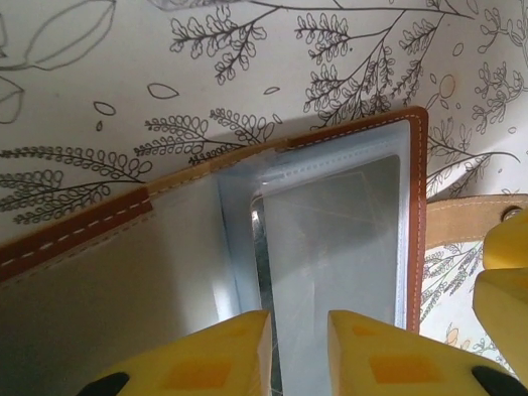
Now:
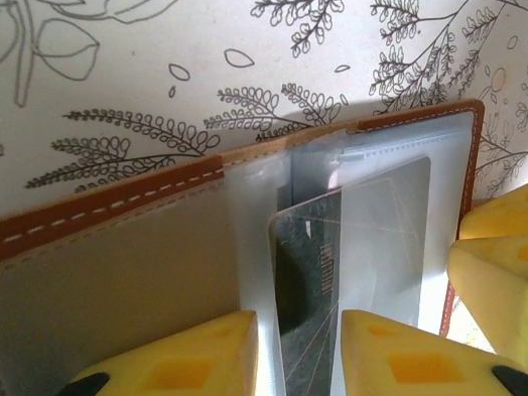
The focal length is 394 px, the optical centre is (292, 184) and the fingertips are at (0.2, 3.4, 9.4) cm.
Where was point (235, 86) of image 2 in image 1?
[162, 115]
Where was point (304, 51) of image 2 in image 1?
[230, 78]
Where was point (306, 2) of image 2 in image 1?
[226, 34]
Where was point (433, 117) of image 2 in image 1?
[370, 128]
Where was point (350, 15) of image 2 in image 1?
[274, 41]
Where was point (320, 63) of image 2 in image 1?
[248, 88]
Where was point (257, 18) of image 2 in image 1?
[177, 53]
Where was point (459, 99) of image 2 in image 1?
[404, 107]
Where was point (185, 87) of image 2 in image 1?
[112, 120]
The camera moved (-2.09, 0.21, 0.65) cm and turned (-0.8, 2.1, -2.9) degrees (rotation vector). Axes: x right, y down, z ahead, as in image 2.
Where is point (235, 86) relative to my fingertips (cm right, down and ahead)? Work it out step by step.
Same point in image 1: (162, 115)
Lens distortion: small
With the camera's turn undone = (162, 115) rotated by (0.8, -2.1, 2.9) degrees = (149, 101)
Shift in x = 149 − 235 = -86 px
Pixels from centre = 149 − 292 = -143 px
Depth = (focal length × move right − pixels from centre × move ahead) ÷ shift = (394 × (-2.09) − (-143) × 0.65) ÷ (-86) = (-823.46 − (-92.95)) ÷ (-86) = -730.51 ÷ (-86) = 8.5 cm
Right of the camera = (x − centre x) × depth ÷ focal length = (235 − 292) × 8.5 ÷ 394 = -1.2 cm
Down from the camera = (y − centre y) × depth ÷ focal length = (86 − 184) × 8.5 ÷ 394 = -2.1 cm
From the fingertips = (right, down, depth) − fingertips = (-1.2, -2.1, 8.5) − (0.2, 3.4, 9.4) = (-1.4, -5.5, -0.9) cm
Is that point where the fingertips would close? no
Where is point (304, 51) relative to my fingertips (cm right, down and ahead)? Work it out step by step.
Same point in image 1: (230, 78)
Lens distortion: small
With the camera's turn undone = (230, 78) rotated by (0.8, -2.1, 2.9) degrees = (220, 68)
Shift in x = 220 − 304 = -84 px
Pixels from centre = 220 − 292 = -72 px
Depth = (focal length × move right − pixels from centre × move ahead) ÷ shift = (394 × (-2.09) − (-72) × 0.65) ÷ (-84) = (-823.46 − (-46.8)) ÷ (-84) = -776.66 ÷ (-84) = 9.2 cm
Right of the camera = (x − centre x) × depth ÷ focal length = (304 − 292) × 9.2 ÷ 394 = 0.3 cm
Down from the camera = (y − centre y) × depth ÷ focal length = (51 − 184) × 9.2 ÷ 394 = -3.1 cm
From the fingertips = (right, down, depth) − fingertips = (0.3, -3.1, 9.2) − (0.2, 3.4, 9.4) = (0.1, -6.5, -0.2) cm
Is that point where the fingertips would close? no
